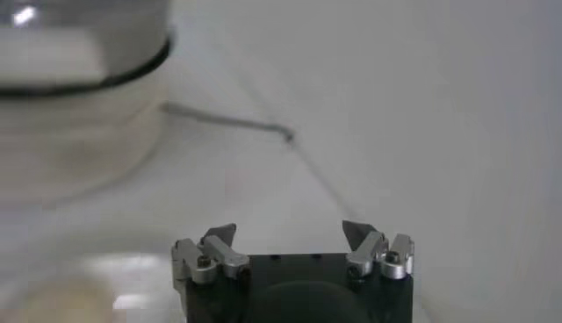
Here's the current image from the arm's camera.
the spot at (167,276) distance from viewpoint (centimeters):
28.8
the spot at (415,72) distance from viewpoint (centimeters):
35.9
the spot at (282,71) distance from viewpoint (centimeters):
52.5
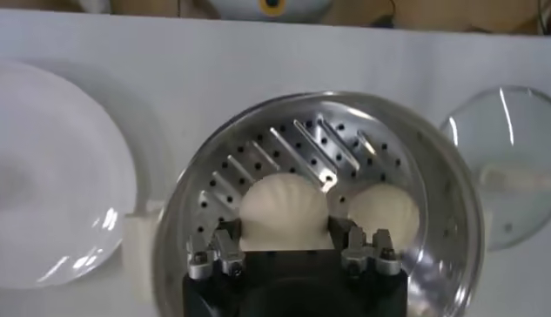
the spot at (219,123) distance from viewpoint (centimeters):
43.1
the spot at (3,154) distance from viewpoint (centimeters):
40.3
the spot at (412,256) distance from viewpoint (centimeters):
33.2
